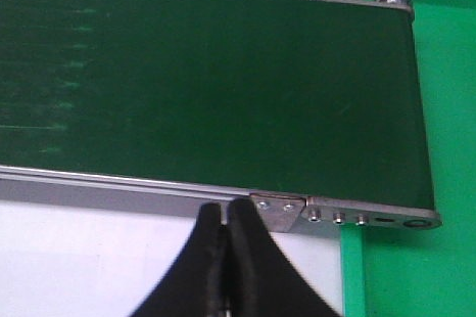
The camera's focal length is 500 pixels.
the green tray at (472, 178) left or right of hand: right
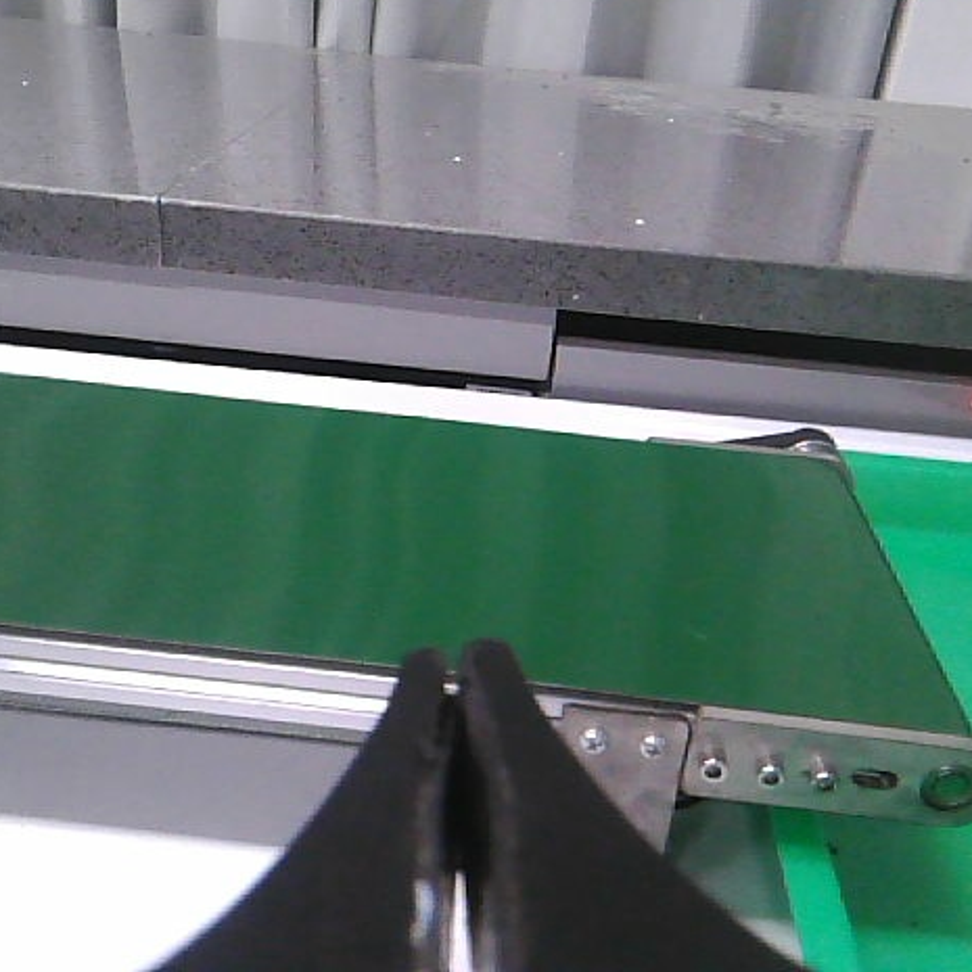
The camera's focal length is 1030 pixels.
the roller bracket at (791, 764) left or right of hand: right
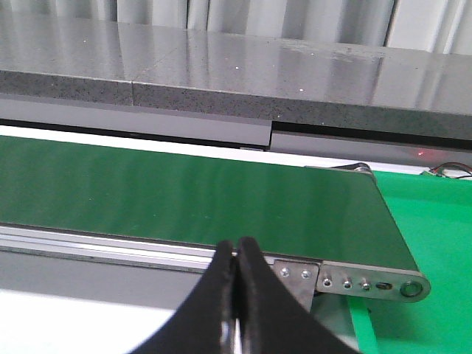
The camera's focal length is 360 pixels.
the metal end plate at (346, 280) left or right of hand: right
